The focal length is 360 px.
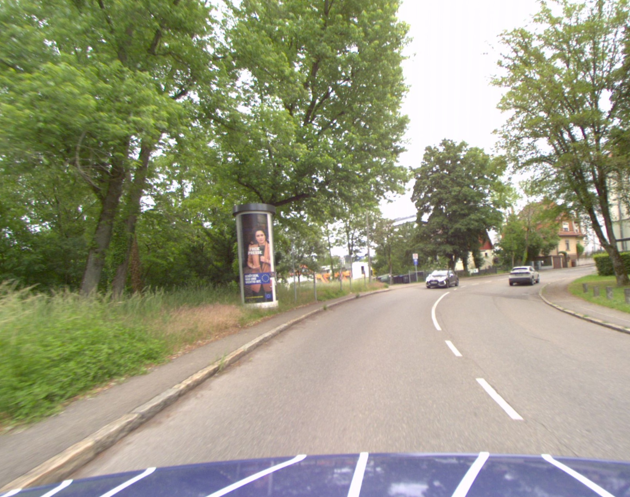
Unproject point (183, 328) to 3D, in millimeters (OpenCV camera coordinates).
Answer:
(-2934, 1860, 8619)

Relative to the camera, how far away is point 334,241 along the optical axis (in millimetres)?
58957

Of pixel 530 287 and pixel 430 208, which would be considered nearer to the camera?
pixel 530 287

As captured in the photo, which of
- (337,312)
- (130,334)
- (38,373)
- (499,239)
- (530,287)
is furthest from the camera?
(499,239)

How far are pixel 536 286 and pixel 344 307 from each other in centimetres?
1652

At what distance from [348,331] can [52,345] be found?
6307 mm

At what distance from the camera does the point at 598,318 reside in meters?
9.64

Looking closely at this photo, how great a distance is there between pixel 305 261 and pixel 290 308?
634 inches

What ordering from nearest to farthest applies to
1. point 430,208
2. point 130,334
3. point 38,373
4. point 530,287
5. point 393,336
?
point 38,373 → point 130,334 → point 393,336 → point 530,287 → point 430,208

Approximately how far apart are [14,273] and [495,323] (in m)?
21.4

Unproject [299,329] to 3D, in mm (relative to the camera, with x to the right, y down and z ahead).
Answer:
(-356, 2396, 10476)

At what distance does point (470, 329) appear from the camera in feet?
30.6

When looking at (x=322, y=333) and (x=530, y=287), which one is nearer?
(x=322, y=333)

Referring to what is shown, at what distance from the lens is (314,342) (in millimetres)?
8468

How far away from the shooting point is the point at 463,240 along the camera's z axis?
3878 cm

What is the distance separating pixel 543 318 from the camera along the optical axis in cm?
1074

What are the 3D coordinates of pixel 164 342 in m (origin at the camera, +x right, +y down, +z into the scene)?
(-2.84, 1.85, 7.31)

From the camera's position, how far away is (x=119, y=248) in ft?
52.5

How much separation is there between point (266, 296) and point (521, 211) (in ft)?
162

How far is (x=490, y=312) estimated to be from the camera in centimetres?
1261

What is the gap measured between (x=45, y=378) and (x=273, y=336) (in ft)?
15.3

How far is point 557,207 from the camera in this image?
17.8 meters

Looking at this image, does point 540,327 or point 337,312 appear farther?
point 337,312
